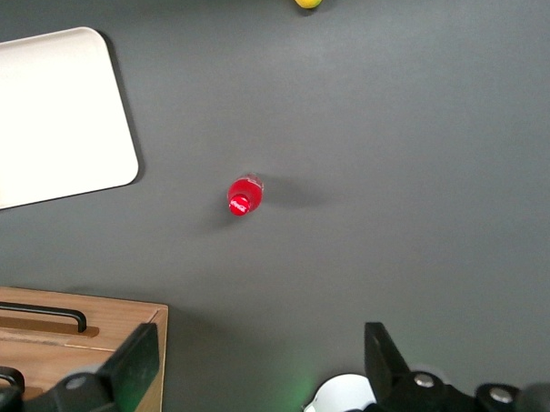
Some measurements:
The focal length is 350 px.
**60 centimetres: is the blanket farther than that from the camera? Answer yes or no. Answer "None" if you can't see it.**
None

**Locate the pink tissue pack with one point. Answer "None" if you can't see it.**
None

**Which has more distance from the camera: the surface at (147, 247) or the red cap? Answer "None" if you can't see it.**
surface at (147, 247)

